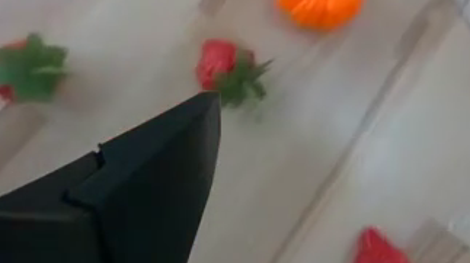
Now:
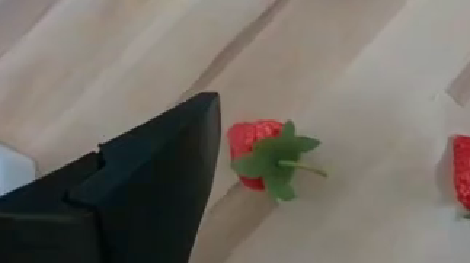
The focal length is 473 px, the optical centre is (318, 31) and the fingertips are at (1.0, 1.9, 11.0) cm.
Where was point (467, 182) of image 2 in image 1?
[204, 69]
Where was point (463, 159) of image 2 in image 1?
[205, 53]
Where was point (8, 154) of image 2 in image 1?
out of view
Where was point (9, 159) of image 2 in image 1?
out of view
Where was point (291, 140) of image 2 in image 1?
[39, 50]
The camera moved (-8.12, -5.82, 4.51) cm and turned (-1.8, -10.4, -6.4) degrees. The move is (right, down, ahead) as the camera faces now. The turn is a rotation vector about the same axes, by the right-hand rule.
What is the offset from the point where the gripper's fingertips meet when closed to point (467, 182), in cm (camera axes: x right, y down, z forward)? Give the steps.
Same point in image 1: (204, 69)
Lens distortion: small
Without the rotation = (204, 69) rotated by (1.8, 10.4, 6.4) degrees = (289, 45)
Parallax in x = 289 − 467 = -178 px
Pixels from centre = 289 − 318 = -29 px
Depth = (focal length × move right − pixels from centre × move ahead) ÷ parallax = (473 × (-8.12) − (-29) × 4.51) ÷ (-178) = (-3840.76 − (-130.79)) ÷ (-178) = -3709.97 ÷ (-178) = 20.8 cm
Right of the camera = (x − centre x) × depth ÷ focal length = (467 − 318) × 20.8 ÷ 473 = 6.6 cm
Down from the camera = (y − centre y) × depth ÷ focal length = (182 − 31) × 20.8 ÷ 473 = 6.6 cm
From the fingertips = (right, down, depth) − fingertips = (6.6, 6.6, 20.8) − (1.0, 1.9, 11.0) = (5.6, 4.7, 9.8) cm
Would the fingertips close on that exact spot? no
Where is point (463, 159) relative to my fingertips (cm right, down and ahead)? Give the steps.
Same point in image 1: (205, 53)
Lens distortion: small
Without the rotation = (205, 53) rotated by (1.8, 10.4, 6.4) degrees = (292, 30)
Parallax in x = 292 − 463 = -171 px
Pixels from centre = 292 − 318 = -26 px
Depth = (focal length × move right − pixels from centre × move ahead) ÷ parallax = (473 × (-8.12) − (-26) × 4.51) ÷ (-171) = (-3840.76 − (-117.26)) ÷ (-171) = -3723.5 ÷ (-171) = 21.8 cm
Right of the camera = (x − centre x) × depth ÷ focal length = (463 − 318) × 21.8 ÷ 473 = 6.7 cm
Down from the camera = (y − centre y) × depth ÷ focal length = (159 − 31) × 21.8 ÷ 473 = 5.9 cm
From the fingertips = (right, down, depth) − fingertips = (6.7, 5.9, 21.8) − (1.0, 1.9, 11.0) = (5.7, 4.0, 10.8) cm
Would the fingertips close on that exact spot? no
